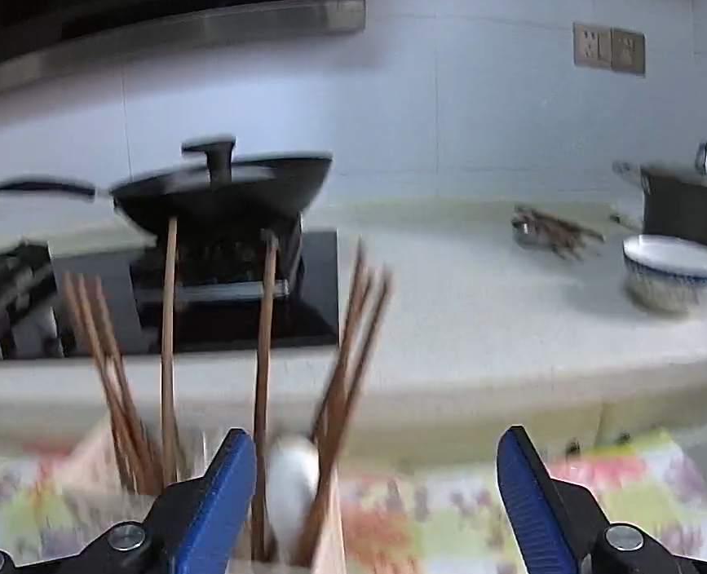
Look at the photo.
Need to know the nearer one: pixel (472, 319) or pixel (65, 135). pixel (472, 319)
Estimate how far pixel (364, 236) lies from pixel (472, 319) in the physical scene. approximately 14.9 in
If I'm looking through this camera, how far away is pixel (142, 358)? approximately 18.9 in
How far does pixel (65, 135) sit from pixel (142, 358)? approximately 26.9 in
Pixel (479, 430) and pixel (524, 292): distance? approximately 8.7 in
